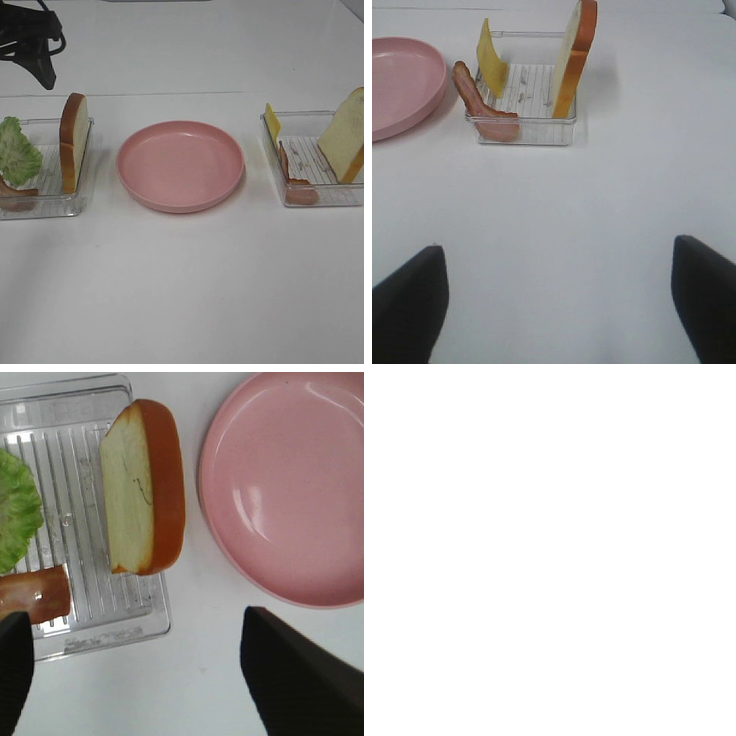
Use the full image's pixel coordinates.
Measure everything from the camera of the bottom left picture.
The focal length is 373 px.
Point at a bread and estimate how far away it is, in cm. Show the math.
Pixel: (141, 486)
Endpoints: (135, 400), (151, 574)
Apparent size = √((151 − 135)² + (574 − 400)²) = 175 px
Actual size ≈ 9.6 cm
Distance = focal length × actual size / apparent size = 373 × 9.6 / 175 = 20.5 cm
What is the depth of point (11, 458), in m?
0.309
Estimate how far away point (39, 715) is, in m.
0.311
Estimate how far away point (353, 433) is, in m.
0.344
